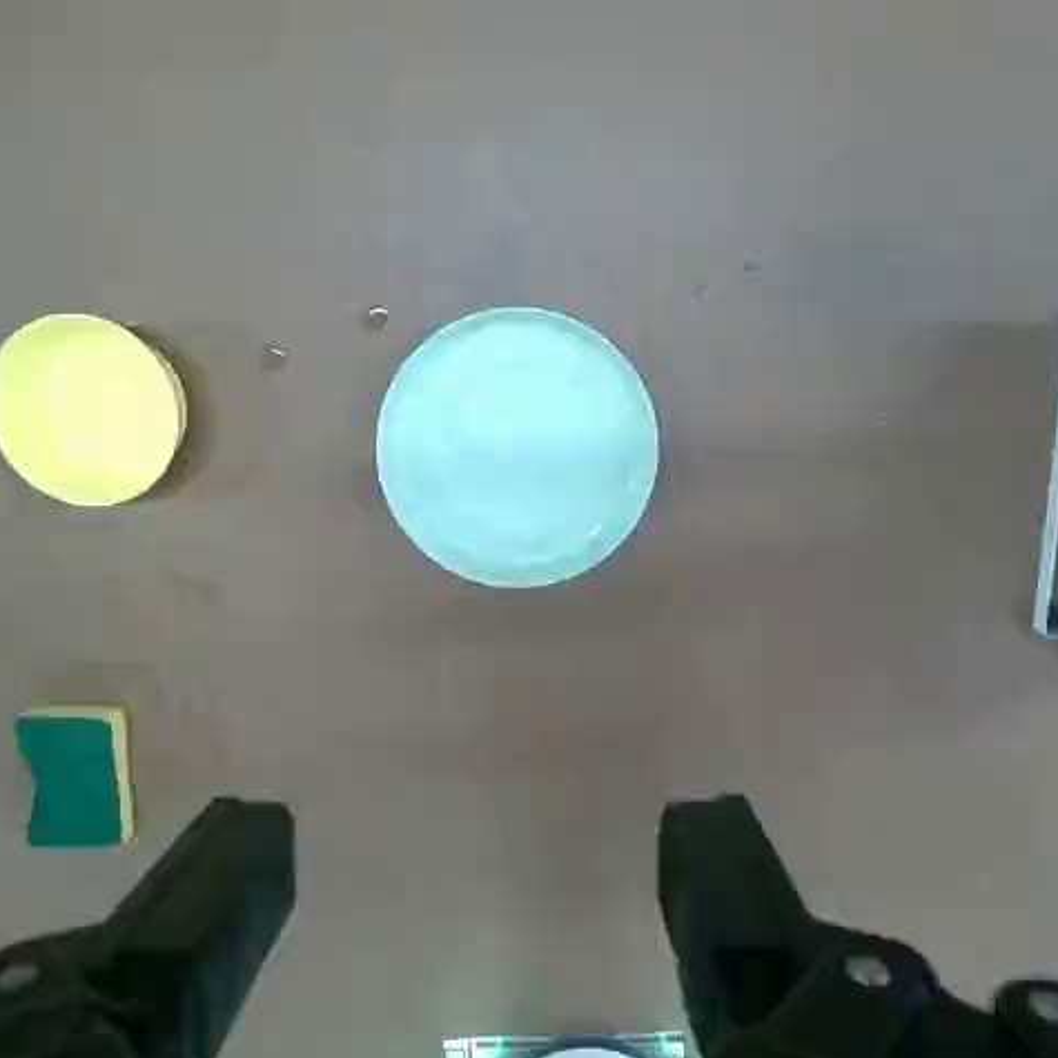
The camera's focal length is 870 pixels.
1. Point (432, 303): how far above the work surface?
0 millimetres.
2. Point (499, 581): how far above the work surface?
16 millimetres.
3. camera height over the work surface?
577 millimetres.
